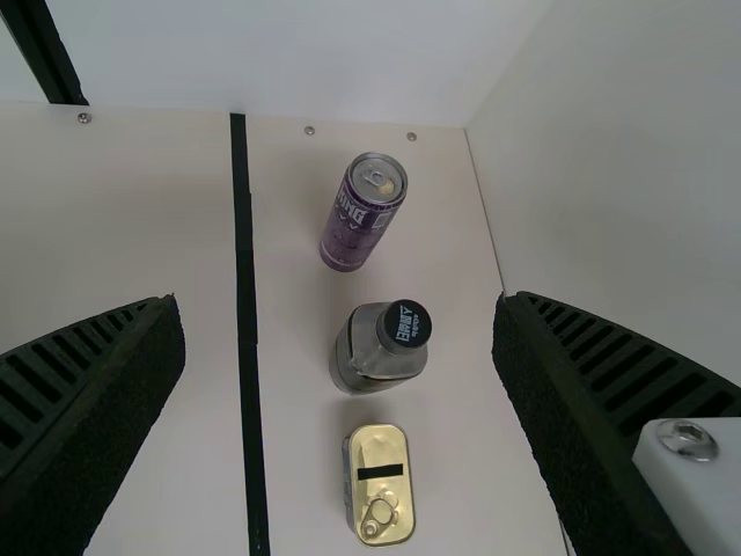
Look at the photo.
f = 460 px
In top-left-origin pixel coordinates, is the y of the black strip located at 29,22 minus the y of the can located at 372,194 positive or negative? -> Negative.
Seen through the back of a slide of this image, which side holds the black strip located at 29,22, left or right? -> Right.
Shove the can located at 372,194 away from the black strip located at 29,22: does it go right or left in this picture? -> Right.
